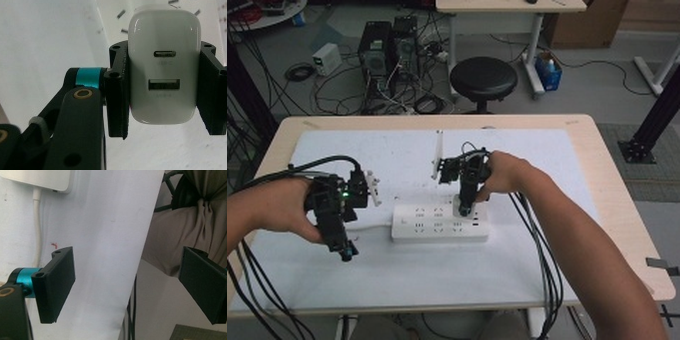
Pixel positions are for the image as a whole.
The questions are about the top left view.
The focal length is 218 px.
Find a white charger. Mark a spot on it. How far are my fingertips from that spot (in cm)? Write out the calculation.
Where the fingertips would meet: pixel (155, 71), depth: about 11.2 cm
White charger: pixel (165, 74), depth: about 9.7 cm
Forward = object depth - fingertip depth = 9.7 - 11.2 = -1.5 cm
Right of the fingertips: about 0.3 cm
Down from the fingertips: about 0.1 cm
Distance = sqrt(forward^2 + right^2 + down^2) = sqrt((-1.5)^2 + 0.3^2 + 0.1^2) = 1.5 cm
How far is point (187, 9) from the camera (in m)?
0.16
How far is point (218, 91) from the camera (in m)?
0.08
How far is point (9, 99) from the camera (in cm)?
21.8
